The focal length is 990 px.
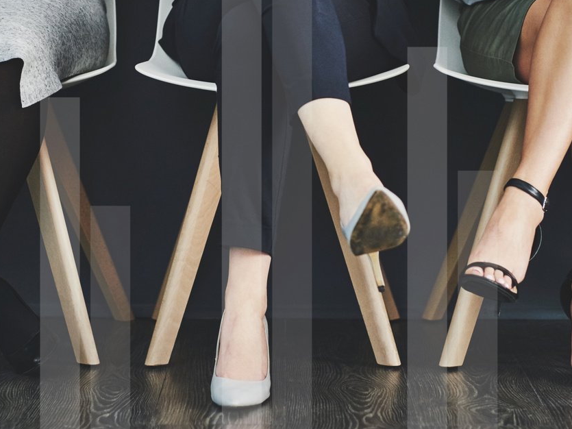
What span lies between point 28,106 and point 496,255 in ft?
2.63

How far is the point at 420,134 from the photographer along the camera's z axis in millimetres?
2242

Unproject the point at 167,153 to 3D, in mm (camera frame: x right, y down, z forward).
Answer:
(-271, -141, 2261)

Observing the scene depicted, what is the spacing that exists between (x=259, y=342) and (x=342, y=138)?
0.36 meters

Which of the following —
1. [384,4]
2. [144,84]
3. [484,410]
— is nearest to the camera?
[484,410]

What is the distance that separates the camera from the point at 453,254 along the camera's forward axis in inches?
81.3

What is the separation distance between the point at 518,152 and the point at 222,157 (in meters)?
0.57

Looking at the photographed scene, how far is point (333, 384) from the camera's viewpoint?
65.6 inches

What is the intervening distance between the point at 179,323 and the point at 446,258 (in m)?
0.61

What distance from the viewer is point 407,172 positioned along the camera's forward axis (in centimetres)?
227

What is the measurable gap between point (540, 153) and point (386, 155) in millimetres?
703

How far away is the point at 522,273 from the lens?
151cm

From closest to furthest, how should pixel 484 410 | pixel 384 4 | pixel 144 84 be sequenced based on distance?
1. pixel 484 410
2. pixel 384 4
3. pixel 144 84

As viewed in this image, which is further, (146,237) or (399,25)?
(146,237)

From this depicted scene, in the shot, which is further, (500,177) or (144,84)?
(144,84)

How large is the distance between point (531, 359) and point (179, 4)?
913 millimetres

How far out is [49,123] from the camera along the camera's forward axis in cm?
187

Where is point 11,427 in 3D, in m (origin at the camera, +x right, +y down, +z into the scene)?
(-0.39, 0.30, 1.43)

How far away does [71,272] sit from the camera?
69.0 inches

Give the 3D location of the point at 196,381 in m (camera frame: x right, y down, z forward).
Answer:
(-0.15, 0.28, 1.69)

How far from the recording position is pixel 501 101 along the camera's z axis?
2250 millimetres

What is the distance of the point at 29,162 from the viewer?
1.68 metres

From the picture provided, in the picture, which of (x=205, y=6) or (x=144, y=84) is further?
(x=144, y=84)
